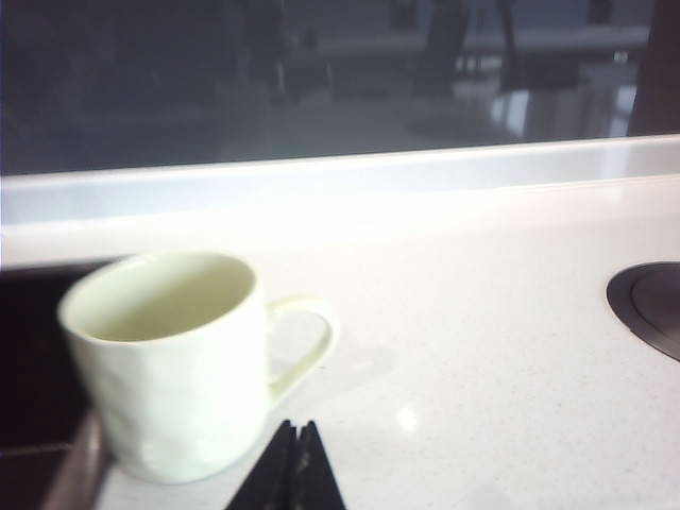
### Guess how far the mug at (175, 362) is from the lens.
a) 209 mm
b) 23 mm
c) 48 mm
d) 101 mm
a)

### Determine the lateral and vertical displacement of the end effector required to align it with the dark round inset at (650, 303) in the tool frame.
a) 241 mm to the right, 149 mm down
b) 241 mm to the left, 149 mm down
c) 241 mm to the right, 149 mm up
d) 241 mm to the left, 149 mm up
a)

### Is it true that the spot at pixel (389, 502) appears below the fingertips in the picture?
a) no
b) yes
b)

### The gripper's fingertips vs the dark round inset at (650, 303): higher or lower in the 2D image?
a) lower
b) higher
a)

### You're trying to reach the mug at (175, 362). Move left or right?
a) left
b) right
a)

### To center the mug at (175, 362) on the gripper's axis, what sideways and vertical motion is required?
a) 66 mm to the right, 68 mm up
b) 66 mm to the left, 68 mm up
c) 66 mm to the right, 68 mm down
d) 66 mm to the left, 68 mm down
d)

